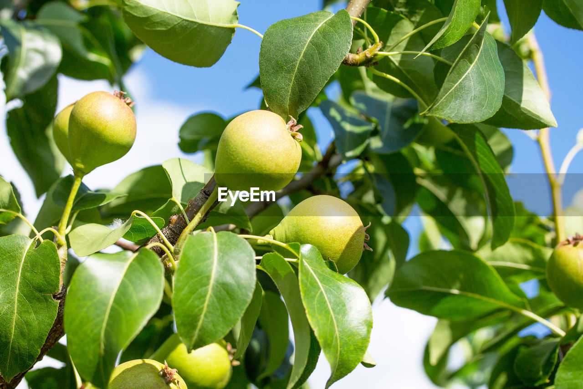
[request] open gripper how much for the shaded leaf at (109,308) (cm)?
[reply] Around 3.5 cm
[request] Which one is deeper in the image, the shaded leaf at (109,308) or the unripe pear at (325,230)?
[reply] The unripe pear
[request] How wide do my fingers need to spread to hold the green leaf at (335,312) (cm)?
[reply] Around 2.9 cm
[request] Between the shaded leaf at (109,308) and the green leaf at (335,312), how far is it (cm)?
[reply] Around 10.3 cm
